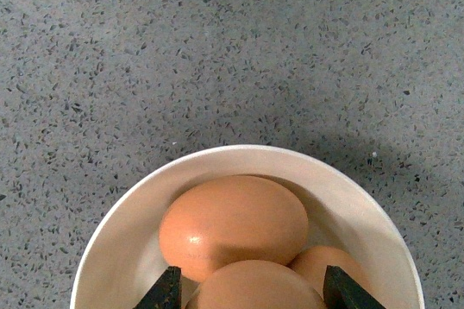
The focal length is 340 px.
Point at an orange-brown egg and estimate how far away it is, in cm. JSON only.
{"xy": [230, 219], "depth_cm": 11.9}
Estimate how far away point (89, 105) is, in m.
0.16
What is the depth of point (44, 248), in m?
0.16
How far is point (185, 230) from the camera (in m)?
0.12
